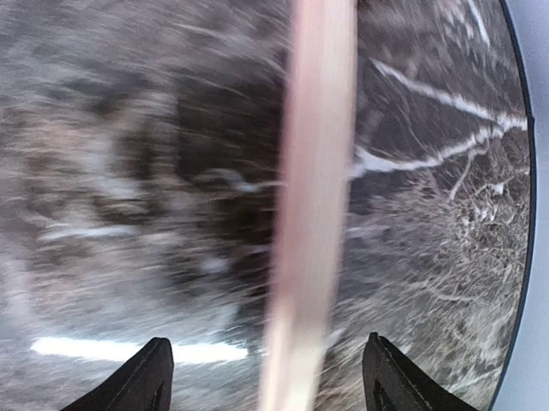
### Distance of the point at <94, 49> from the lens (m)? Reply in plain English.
The point at <94, 49> is at a depth of 0.108 meters.

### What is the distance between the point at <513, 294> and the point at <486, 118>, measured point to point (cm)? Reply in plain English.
The estimated distance from the point at <486, 118> to the point at <513, 294> is 11.7 centimeters.

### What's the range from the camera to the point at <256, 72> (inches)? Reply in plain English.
Along the camera's viewing axis, the point at <256, 72> is 4.6 inches out.

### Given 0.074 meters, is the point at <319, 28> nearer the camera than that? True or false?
False

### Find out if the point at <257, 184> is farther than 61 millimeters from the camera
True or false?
True

